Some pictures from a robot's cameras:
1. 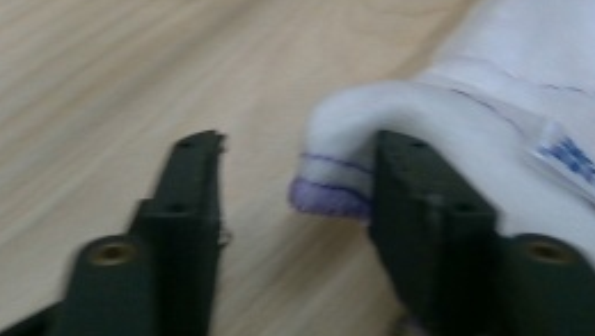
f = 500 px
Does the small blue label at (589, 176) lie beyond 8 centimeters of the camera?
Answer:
Yes
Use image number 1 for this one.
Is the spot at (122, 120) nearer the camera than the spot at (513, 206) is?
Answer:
No
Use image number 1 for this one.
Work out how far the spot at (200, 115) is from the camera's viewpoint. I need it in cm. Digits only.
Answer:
14.3
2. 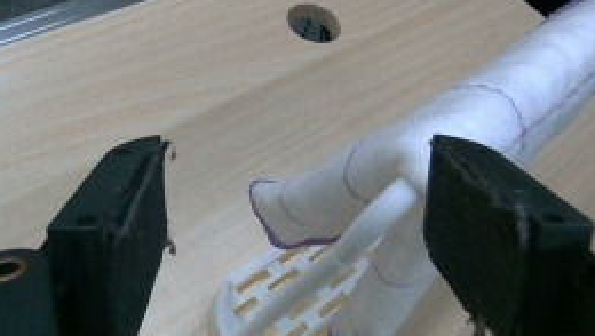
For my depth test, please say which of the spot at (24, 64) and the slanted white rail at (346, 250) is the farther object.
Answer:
spot at (24, 64)
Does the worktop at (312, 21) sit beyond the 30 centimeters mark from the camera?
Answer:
Yes
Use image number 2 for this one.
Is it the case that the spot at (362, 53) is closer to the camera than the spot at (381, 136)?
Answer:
No
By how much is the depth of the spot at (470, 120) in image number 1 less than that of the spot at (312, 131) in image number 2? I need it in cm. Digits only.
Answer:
26.2
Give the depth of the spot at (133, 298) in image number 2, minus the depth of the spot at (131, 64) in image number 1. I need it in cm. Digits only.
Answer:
-6.8
